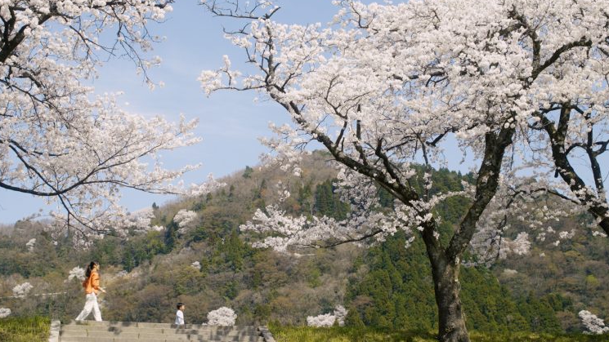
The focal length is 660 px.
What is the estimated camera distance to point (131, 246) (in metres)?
79.5

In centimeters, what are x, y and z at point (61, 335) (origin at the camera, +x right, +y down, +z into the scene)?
(-496, 336, 1342)

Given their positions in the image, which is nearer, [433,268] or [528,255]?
[433,268]

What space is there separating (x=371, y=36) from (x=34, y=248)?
6705 cm

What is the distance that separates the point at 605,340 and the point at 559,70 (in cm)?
689

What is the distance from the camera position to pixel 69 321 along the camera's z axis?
47.1ft

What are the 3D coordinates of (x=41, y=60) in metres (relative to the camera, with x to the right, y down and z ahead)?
(-6.27, -2.63, 15.52)

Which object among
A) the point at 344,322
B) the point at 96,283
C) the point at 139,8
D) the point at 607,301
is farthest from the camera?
the point at 344,322

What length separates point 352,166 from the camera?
15222 millimetres

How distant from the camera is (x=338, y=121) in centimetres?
1434

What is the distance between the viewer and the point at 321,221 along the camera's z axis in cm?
1743

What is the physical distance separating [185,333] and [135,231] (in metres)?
4.14

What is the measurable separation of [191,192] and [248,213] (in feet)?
199

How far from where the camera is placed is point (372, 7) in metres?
16.7

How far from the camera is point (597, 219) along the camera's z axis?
648 inches

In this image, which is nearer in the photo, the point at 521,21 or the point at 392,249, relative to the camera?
the point at 521,21

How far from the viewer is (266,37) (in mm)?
14342

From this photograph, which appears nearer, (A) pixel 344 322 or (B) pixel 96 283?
(B) pixel 96 283

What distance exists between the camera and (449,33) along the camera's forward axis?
48.3 feet

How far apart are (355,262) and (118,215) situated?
165 ft

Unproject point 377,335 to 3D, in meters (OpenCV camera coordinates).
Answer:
(1.76, 3.98, 16.07)

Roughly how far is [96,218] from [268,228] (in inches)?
174

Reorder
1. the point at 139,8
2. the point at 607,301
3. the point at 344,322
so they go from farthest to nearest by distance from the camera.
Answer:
the point at 344,322 → the point at 607,301 → the point at 139,8
